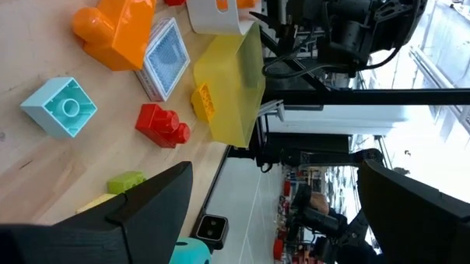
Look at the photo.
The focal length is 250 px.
Trimming the image from the top edge downward, which of the green block at (128, 179) or the teal die at (191, 252) stays visible longer?
A: the teal die B: the green block
Answer: A
Would moving the light blue block at (59, 107) a bit to the left, as the camera sees it, bring it sideways closer to the teal die at (191, 252)?
A: yes B: no
Answer: B
Reading the scene left to right like a line of text, which comes first, the teal die at (191, 252) or the light blue block at (59, 107)?
A: the teal die B: the light blue block
Answer: B
In the camera view, is neither 'the gripper is left of the green block at (128, 179)' nor 'the green block at (128, 179) is right of the gripper' false?
A: no B: yes
Answer: A
